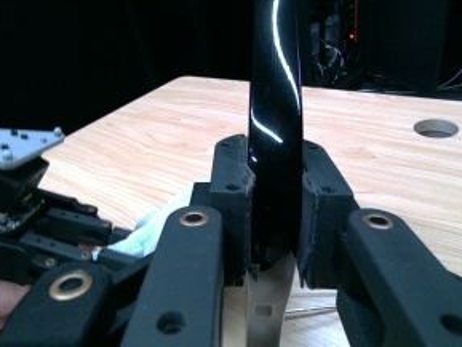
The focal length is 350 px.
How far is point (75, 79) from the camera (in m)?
1.179
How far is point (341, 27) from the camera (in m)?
1.979
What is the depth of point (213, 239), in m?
0.065
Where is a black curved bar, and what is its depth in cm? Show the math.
Position in the image: (274, 135)
Edges: (250, 115), (301, 115)
Span in pixels = 301 - 250 = 51 px
True span ≈ 1.3 cm
Distance from the camera = focal length * true span / span in pixels = 350 * 1.3 / 51 = 8.9 cm
